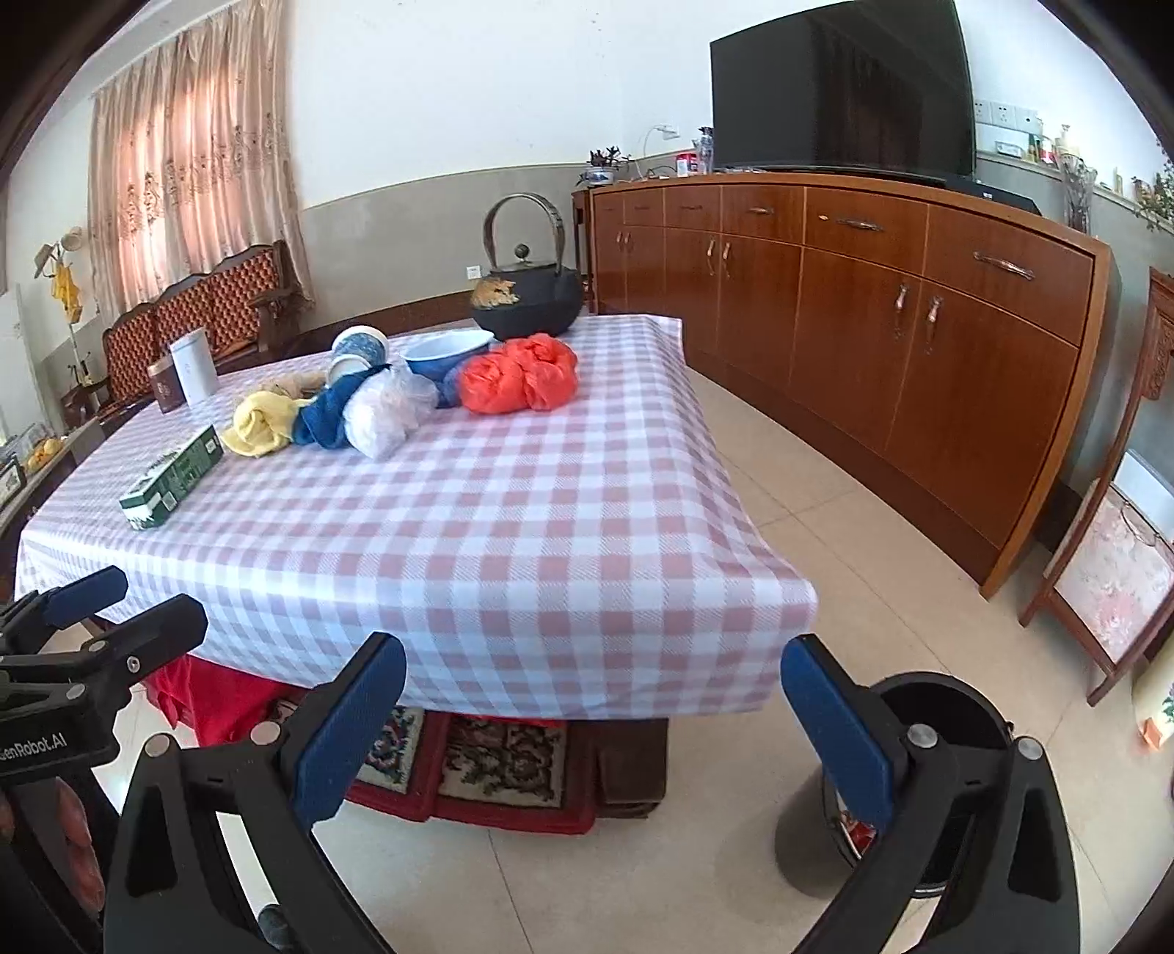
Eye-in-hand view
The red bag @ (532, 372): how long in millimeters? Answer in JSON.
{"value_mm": 92}
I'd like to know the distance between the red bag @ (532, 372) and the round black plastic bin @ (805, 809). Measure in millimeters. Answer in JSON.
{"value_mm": 494}
